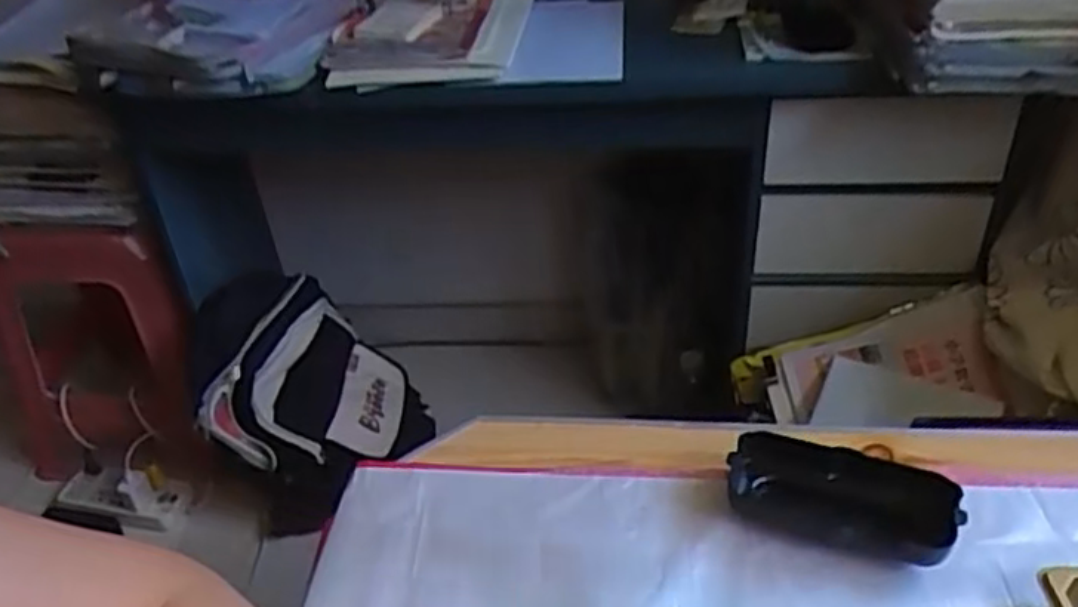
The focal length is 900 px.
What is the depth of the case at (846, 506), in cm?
45.4
